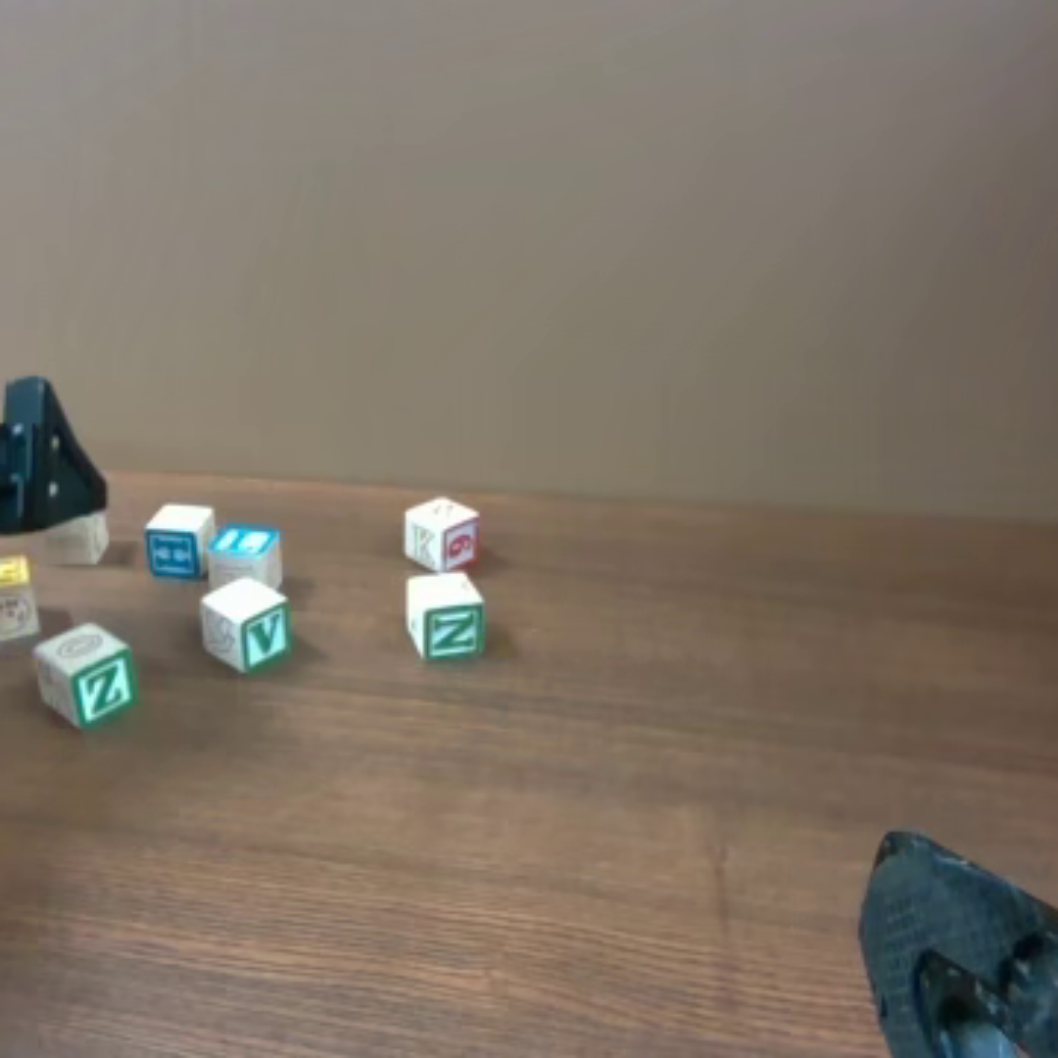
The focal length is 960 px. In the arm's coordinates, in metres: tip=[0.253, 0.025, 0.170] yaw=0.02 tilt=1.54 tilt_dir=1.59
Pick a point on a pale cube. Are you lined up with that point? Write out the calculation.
Pale cube: at (242, 606)
Spot straight below the gripper: below the image
Gap right in the image ≈ -0.076 m
Gap up in the image ≈ 0.312 m
Image right, in the arm's axes = (cos(yaw), sin(yaw)) = (cos(0.02), sin(0.02)) = (1.000, 0.020)
Image up, in the arm's axes = (-sin(yaw), cos(yaw)) = (-0.020, 1.000)
Move = gap right * image right + gap up * image up = -0.076 * (1.000, 0.020) + 0.312 * (-0.020, 1.000) = (-0.082, 0.310) m
New position = tip + move = (0.253, 0.025) + (-0.082, 0.310) = (0.171, 0.335) m
Length of the move = sqrt((-0.082)^2 + 0.310^2) = 0.321 m
Lined up (within 0.02 m)? 0.321 >= 0.02, so no
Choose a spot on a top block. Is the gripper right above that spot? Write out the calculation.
Top block: at (445, 524)
Spot straight below the gripper: below the image
Gap right in the image ≈ 0.021 m
Gap up in the image ≈ 0.403 m
Image right, in the arm's axes = (cos(yaw), sin(yaw)) = (cos(0.02), sin(0.02)) = (1.000, 0.020)
Image up, in the arm's axes = (-sin(yaw), cos(yaw)) = (-0.020, 1.000)
Move = gap right * image right + gap up * image up = 0.021 * (1.000, 0.020) + 0.403 * (-0.020, 1.000) = (0.013, 0.403) m
New position = tip + move = (0.253, 0.025) + (0.013, 0.403) = (0.266, 0.428) m
Length of the move = sqrt(0.013^2 + 0.403^2) = 0.403 m
Lined up (within 0.02 m)? 0.403 >= 0.02, so no
